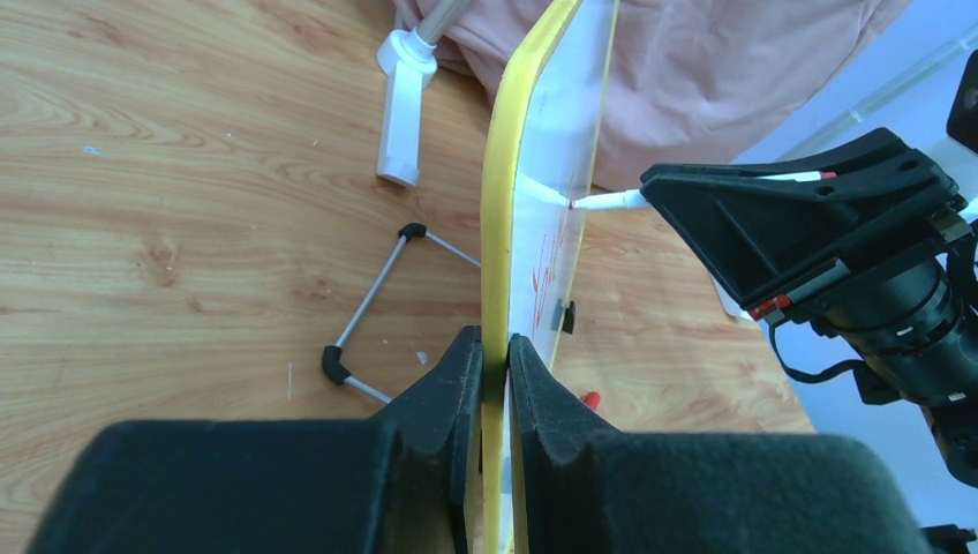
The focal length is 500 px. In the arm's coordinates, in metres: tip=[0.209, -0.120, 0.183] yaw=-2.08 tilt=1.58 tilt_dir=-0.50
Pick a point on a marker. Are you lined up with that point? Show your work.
Marker: at (616, 201)
Spot straight below the gripper: (495, 343)
Offset right in the image ≈ 0.076 m
Offset up in the image ≈ 0.120 m
Image right, in the arm's axes = (cos(yaw), sin(yaw)) = (cos(-2.08), sin(-2.08)) = (-0.487, -0.873)
Image up, in the arm's axes = (-sin(yaw), cos(yaw)) = (0.873, -0.487)
Move = offset right · image right + offset up · image up = 0.076 · (-0.487, -0.873) + 0.120 · (0.873, -0.487) = (0.068, -0.125) m
Target = tip + move = (0.209, -0.120) + (0.068, -0.125) = (0.277, -0.245) m
Distance to move = √(0.068² + (-0.125)²) = 0.142 m
Lined up (within 0.02 m)? 0.142 ≥ 0.02, so no
